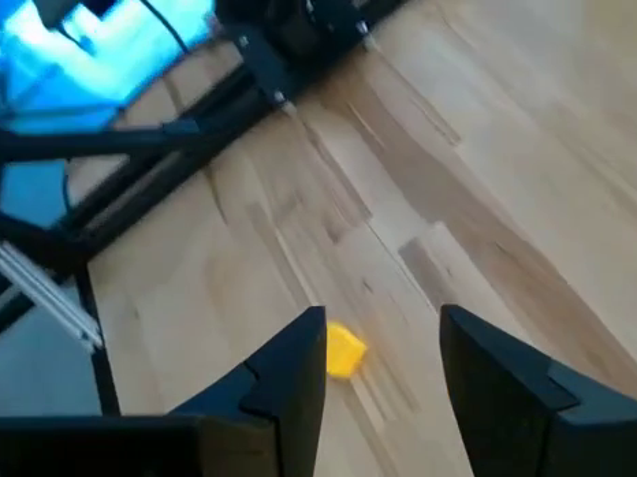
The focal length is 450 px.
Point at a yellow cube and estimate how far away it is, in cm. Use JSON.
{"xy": [345, 351], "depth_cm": 33.7}
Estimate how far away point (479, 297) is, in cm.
33.4
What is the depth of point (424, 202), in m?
0.378
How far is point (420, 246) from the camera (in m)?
0.366
